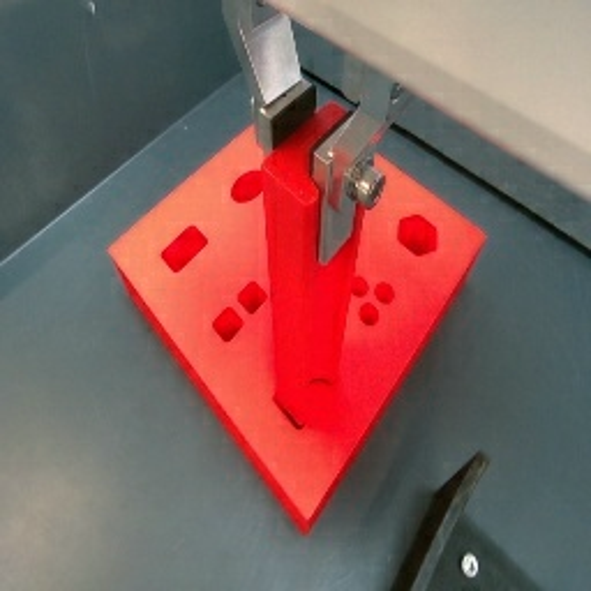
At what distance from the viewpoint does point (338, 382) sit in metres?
0.247

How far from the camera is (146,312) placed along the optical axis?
30.6 centimetres

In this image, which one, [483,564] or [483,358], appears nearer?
[483,564]

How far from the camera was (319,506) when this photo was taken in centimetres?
22.4

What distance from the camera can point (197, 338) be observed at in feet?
0.862

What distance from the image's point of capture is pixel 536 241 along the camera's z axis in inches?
14.23

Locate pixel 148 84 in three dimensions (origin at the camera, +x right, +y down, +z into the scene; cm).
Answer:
(-16.2, -18.3, 41.3)

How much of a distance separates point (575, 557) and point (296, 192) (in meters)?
0.276

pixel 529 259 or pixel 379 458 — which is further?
pixel 529 259

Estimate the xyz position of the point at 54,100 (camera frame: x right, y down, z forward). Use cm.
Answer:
(-23.1, -14.4, 35.2)

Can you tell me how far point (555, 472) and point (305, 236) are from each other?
262mm

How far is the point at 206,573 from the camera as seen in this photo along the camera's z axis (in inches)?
9.47

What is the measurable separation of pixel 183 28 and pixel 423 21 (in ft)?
1.420

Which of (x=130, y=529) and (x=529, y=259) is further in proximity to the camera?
(x=529, y=259)

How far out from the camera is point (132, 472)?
27.0 cm

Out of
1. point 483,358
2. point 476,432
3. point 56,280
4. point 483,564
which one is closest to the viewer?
point 483,564

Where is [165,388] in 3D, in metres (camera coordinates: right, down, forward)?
(-0.103, 0.059, 0.299)

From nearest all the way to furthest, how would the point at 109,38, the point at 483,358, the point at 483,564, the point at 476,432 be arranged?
1. the point at 483,564
2. the point at 476,432
3. the point at 483,358
4. the point at 109,38

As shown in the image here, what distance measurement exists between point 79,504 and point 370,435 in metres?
0.220

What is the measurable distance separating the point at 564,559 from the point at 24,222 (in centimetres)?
50.7

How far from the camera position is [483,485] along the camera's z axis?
26.2 centimetres

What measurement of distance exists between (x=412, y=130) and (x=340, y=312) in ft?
1.001

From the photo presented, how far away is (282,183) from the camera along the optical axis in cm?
12.3
